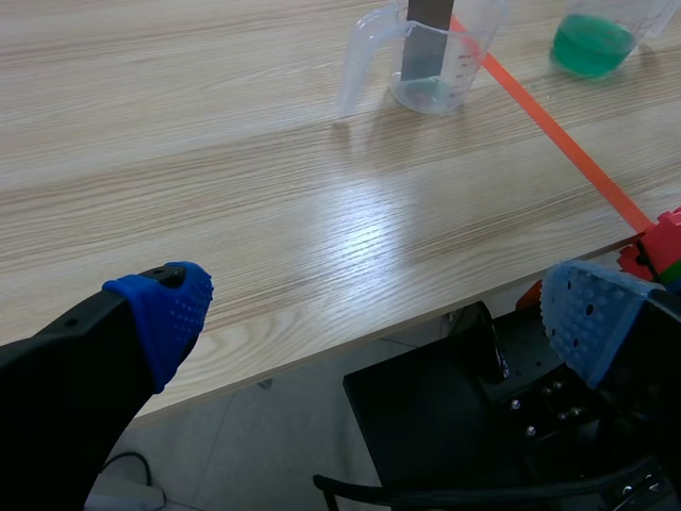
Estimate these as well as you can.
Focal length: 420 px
Prompt: Estimate the camera's range to the spot at column 428, row 449.
A) 18 inches
B) 34 inches
Response: A) 18 inches

Prompt: Check which of the spot at column 267, row 330 and the spot at column 602, row 20 is farther from the camera.
A) the spot at column 602, row 20
B) the spot at column 267, row 330
Response: A) the spot at column 602, row 20

Prompt: Find the depth of the spot at column 287, row 106.
A) 30 inches
B) 15 inches
Response: B) 15 inches

Prompt: Quick one: depth of the spot at column 315, row 266?
A) 22 inches
B) 12 inches
Response: B) 12 inches

Prompt: Please verify whether the lens is less than 2 inches from the spot at column 613, row 322.
A) No
B) Yes
Response: A) No

Prompt: depth from camera for the spot at column 81, row 279
A) 11 inches
B) 6 inches
Response: A) 11 inches

